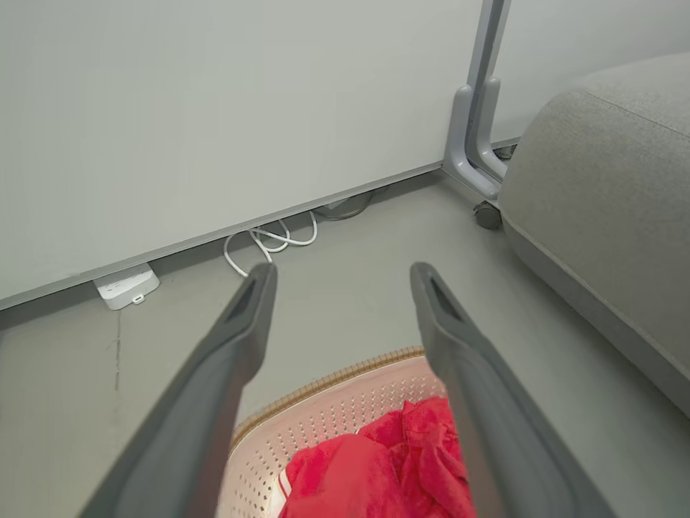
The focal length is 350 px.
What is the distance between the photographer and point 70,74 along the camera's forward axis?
408 mm

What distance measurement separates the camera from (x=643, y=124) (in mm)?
365

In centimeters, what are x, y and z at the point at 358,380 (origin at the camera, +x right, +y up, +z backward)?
(1.4, -12.9, -37.5)

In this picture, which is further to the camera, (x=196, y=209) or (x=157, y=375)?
(x=196, y=209)

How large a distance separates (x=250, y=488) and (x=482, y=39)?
0.773m

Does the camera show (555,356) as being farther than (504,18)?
No

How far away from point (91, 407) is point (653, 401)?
800 mm

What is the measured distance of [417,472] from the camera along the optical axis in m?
0.349

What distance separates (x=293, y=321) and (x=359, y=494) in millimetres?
309

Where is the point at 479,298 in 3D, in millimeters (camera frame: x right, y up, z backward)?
(236, -70, -612)

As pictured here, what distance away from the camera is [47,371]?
0.551m

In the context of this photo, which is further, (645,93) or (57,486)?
(57,486)

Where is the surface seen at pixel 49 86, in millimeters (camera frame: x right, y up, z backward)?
(-352, 206, -407)

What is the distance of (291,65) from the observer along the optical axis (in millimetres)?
509

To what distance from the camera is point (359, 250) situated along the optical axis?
70.6cm

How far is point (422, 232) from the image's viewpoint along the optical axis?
0.735 metres

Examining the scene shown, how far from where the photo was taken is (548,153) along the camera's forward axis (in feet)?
1.535

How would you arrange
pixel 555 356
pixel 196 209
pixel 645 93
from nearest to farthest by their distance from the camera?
pixel 645 93, pixel 555 356, pixel 196 209

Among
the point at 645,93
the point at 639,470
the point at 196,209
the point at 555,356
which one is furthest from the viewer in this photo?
the point at 196,209

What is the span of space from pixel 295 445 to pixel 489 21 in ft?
2.436

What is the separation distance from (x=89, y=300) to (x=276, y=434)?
1.633ft

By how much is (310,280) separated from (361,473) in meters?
0.364

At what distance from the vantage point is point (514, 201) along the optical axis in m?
0.549
